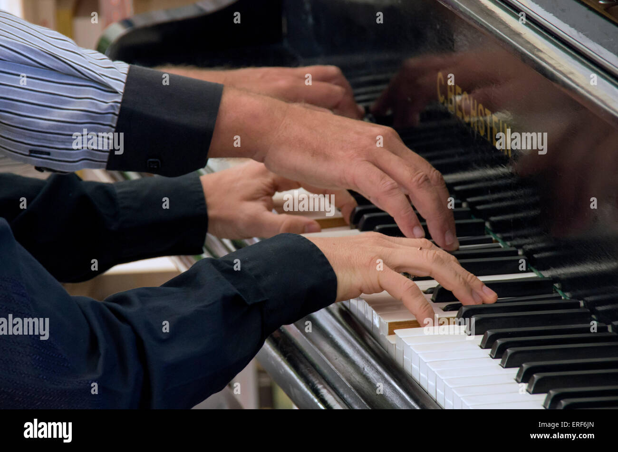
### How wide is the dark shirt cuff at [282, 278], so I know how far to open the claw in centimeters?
approximately 8.1 centimetres

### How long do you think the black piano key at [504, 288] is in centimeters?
approximately 8.7 centimetres

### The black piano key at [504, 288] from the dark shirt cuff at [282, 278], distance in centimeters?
approximately 16.3 centimetres

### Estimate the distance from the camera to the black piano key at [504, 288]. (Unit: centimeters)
approximately 77.2 centimetres

